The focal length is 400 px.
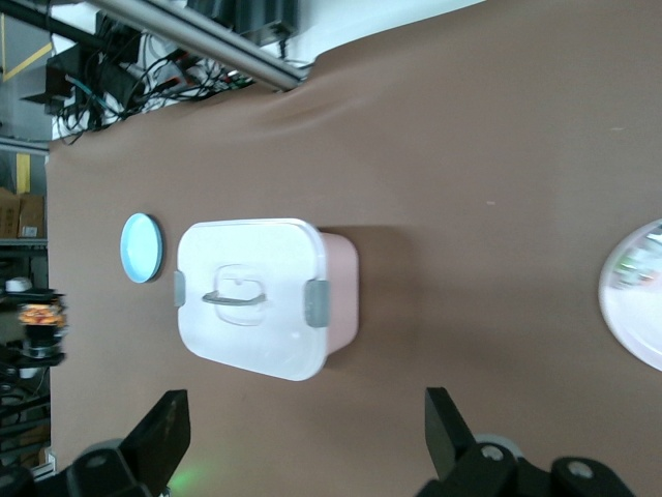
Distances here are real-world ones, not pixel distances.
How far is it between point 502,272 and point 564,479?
1.648 feet

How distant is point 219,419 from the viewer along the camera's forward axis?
3.000ft

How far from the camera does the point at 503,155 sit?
0.557 metres

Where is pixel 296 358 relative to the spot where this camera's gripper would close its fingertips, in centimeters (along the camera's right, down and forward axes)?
(-4.3, 9.7, 41.4)

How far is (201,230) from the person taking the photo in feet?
2.276

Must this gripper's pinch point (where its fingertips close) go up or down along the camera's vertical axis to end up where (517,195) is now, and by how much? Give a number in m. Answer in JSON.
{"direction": "up", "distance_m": 0.135}

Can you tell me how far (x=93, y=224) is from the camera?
1259 millimetres

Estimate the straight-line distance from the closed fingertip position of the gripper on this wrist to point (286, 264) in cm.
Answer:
42.8

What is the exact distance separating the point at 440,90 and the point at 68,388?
1518mm

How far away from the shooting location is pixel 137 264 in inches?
43.12

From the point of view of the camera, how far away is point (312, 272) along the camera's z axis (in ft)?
1.828

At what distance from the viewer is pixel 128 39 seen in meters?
1.102

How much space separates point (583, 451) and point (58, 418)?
165.3cm

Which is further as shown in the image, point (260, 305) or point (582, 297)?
point (260, 305)

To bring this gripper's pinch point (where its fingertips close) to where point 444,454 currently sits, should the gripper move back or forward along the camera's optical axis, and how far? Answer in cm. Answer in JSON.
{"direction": "back", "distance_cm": 4.0}

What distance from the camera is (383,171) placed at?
0.664 metres

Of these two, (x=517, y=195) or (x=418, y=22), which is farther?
(x=418, y=22)

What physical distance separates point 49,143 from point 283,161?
45.54 inches

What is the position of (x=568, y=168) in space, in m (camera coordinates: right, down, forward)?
(0.302, -0.105, 0.511)

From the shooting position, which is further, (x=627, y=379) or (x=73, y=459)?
(x=73, y=459)

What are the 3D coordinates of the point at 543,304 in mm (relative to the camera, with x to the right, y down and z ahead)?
(280, 73, 530)

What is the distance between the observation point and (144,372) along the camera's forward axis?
109.8 centimetres

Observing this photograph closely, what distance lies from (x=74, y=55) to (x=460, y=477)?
1474mm

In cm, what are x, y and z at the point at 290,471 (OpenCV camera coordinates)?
(-8.6, 44.0, 79.1)

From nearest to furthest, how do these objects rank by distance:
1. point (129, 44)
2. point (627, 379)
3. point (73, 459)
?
1. point (627, 379)
2. point (129, 44)
3. point (73, 459)

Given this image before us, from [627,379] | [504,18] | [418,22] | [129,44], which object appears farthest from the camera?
[129,44]

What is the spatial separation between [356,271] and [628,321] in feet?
1.235
